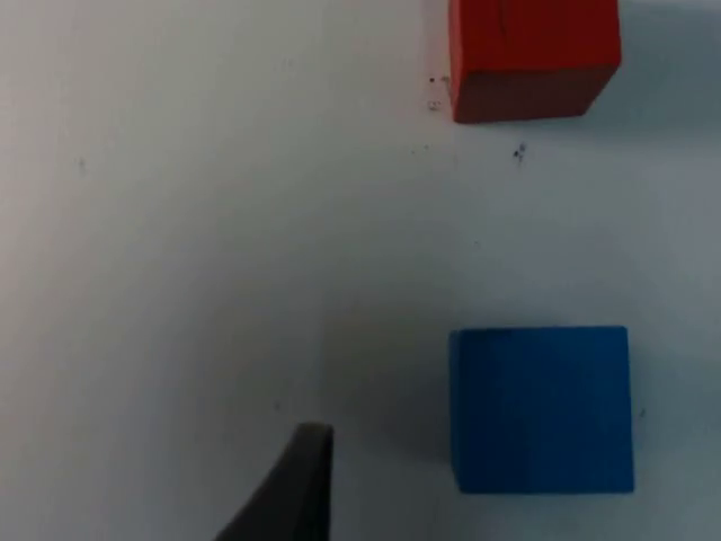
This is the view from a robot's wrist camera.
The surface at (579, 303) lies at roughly 26 centimeters from the camera.
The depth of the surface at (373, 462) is 26 centimeters.
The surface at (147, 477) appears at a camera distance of 26 centimeters.
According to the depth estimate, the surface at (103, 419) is 27 centimeters from the camera.
